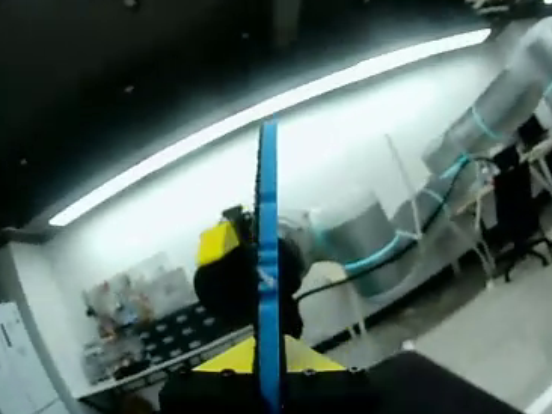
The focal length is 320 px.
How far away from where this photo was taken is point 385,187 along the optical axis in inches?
125.76

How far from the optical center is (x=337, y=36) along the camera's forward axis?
3.251m

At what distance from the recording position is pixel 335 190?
10.459 feet

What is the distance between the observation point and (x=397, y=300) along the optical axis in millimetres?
3170

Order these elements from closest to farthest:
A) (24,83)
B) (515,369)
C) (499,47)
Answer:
(515,369), (24,83), (499,47)

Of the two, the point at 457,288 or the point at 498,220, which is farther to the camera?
the point at 457,288

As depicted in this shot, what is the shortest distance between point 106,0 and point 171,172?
76.01 inches

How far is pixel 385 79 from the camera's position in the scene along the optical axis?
3.397 m

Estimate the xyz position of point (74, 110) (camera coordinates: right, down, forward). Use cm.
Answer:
(-197.9, -97.0, 259.0)

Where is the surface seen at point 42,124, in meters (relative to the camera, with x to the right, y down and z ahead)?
(-2.280, -0.837, 2.442)

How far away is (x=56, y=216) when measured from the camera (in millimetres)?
2712

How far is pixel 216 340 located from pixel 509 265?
2.682 metres

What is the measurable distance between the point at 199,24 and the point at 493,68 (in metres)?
3.998

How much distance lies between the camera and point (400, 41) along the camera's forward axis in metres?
3.322

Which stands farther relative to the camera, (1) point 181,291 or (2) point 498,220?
(1) point 181,291

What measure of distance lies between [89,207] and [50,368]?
177.0 centimetres

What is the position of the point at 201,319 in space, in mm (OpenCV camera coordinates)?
(-672, 1015, 2690)

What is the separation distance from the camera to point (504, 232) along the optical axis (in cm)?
218.3

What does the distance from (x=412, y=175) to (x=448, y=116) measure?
975 mm

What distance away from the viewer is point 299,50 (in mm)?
3209

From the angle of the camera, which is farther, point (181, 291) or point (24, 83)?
point (181, 291)

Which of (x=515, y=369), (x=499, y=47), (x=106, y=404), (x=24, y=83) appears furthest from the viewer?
(x=499, y=47)

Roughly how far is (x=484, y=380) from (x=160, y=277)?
2723 mm
